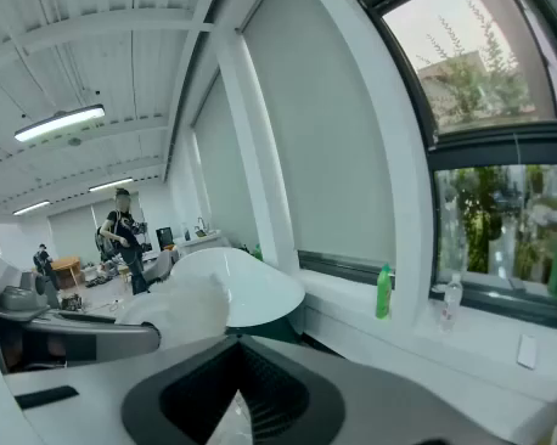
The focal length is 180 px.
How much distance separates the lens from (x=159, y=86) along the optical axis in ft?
5.95

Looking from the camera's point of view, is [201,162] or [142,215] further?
[142,215]

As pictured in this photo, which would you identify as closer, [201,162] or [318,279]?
[318,279]

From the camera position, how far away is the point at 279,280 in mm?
1125

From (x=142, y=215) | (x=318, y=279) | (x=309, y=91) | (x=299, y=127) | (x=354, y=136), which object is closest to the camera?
(x=354, y=136)

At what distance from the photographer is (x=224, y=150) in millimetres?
1881

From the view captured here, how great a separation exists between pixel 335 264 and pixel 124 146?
4051 mm

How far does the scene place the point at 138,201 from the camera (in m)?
4.11

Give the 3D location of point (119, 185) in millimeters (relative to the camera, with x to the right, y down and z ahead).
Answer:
(-4072, -1135, 3707)

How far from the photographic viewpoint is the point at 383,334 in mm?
680

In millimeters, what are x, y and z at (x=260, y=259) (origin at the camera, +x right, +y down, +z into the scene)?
(-148, 322, 1572)

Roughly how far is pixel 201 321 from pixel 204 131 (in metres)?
2.61

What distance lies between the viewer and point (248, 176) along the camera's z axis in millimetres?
1351

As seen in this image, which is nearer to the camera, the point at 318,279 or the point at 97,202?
the point at 318,279

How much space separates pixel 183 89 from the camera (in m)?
1.87

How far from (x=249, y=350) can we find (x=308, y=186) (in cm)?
111.6

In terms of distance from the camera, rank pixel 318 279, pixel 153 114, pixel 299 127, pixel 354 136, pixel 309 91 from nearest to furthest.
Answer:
pixel 354 136 → pixel 309 91 → pixel 299 127 → pixel 318 279 → pixel 153 114

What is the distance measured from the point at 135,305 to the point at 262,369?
0.12 meters

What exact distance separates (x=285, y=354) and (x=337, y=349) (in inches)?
44.31

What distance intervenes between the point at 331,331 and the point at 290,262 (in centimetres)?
55.9

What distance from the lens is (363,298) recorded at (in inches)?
34.97

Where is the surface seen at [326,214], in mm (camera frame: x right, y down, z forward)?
(276, -47, 1076)

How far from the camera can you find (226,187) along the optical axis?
79.93 inches
